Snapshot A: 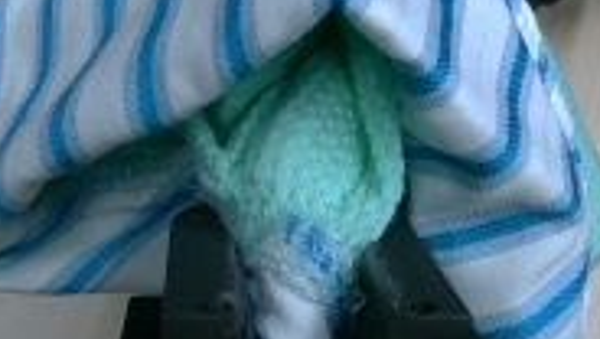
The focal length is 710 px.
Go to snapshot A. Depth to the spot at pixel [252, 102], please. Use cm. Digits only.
9.6

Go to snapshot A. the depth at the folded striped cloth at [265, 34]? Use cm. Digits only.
8.3

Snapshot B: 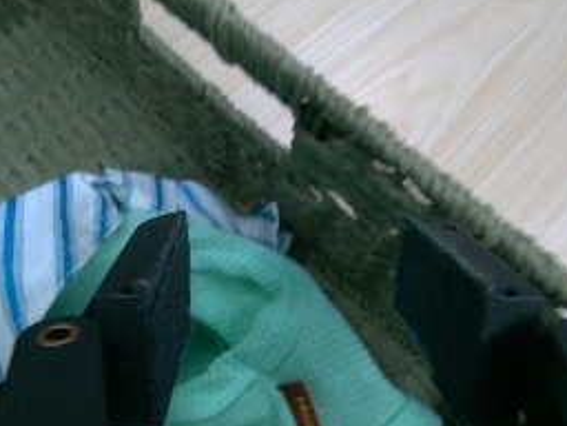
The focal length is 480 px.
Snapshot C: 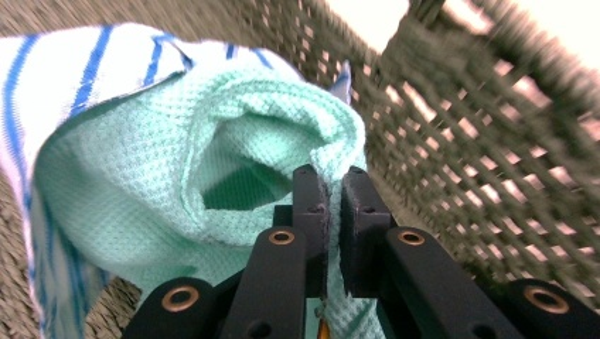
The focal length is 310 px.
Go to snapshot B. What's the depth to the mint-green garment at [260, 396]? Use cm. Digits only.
16.9

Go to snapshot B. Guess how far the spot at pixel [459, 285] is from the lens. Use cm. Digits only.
8.0

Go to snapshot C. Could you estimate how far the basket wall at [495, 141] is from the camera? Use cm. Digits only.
10.0

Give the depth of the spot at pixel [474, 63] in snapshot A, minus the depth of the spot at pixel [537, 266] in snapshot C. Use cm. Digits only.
-3.3

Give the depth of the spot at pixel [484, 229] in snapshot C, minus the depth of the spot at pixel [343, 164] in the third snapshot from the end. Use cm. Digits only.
4.4

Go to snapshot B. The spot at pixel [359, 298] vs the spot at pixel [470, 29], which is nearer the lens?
spot at pixel [359, 298]

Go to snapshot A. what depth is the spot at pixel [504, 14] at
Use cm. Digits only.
9.9

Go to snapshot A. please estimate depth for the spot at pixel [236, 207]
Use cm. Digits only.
9.2

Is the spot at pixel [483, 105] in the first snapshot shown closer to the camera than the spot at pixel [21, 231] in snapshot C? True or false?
true

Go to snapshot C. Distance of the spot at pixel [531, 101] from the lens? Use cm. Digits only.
8.1

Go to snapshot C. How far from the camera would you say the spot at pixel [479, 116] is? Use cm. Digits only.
9.9

